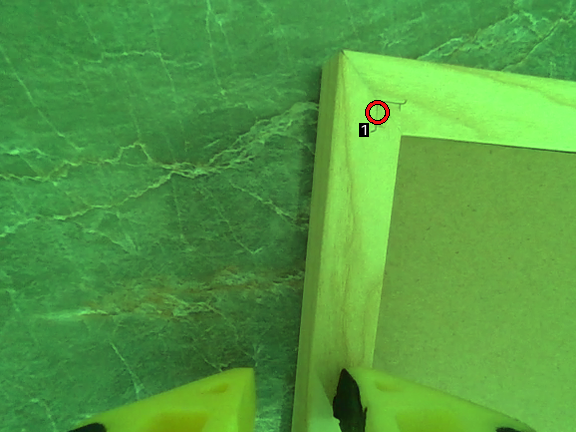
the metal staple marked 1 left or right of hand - Right.
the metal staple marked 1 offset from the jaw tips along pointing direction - 0.016 m.
